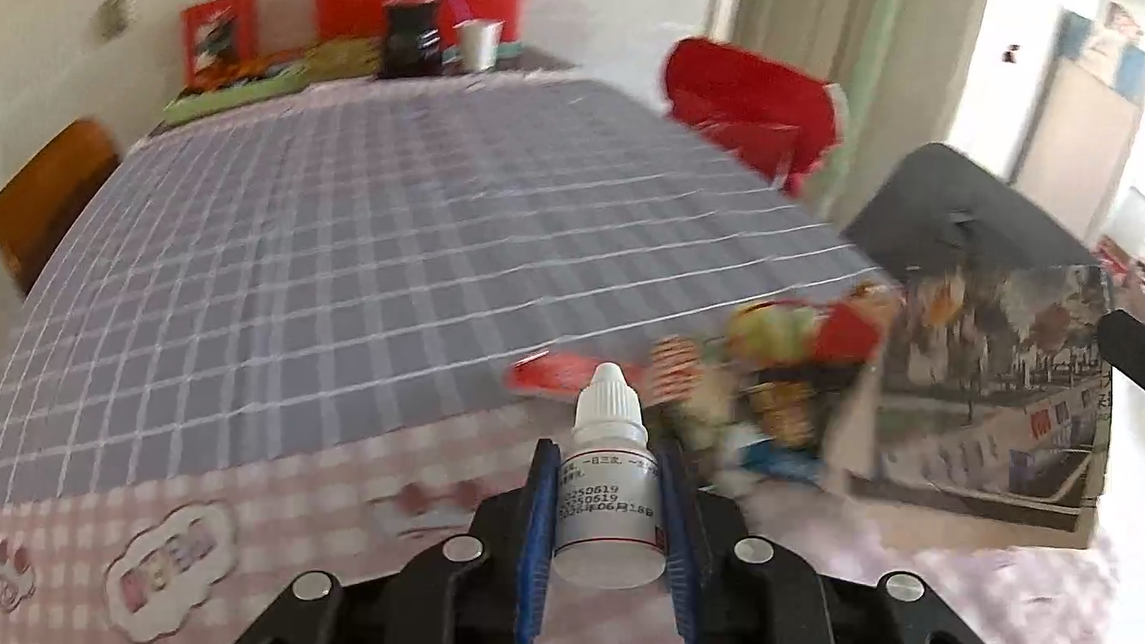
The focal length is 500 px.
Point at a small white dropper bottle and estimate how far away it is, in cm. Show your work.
Position in the image: (609, 490)
Opposite edges: (561, 476), (657, 476)
Apparent size = 657 − 561 = 96 px
Real size ≈ 2.1 cm
Distance = focal length × real size ÷ apparent size = 500 × 2.1 ÷ 96 = 10.9 cm
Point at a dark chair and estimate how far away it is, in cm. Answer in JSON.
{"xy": [964, 220], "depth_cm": 65.1}
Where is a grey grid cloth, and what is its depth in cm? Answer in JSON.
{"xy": [361, 251], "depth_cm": 34.8}
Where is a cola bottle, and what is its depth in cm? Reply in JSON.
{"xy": [416, 15], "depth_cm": 68.7}
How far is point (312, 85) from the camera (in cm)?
67.8
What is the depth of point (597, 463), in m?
0.108
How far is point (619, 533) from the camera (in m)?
0.095
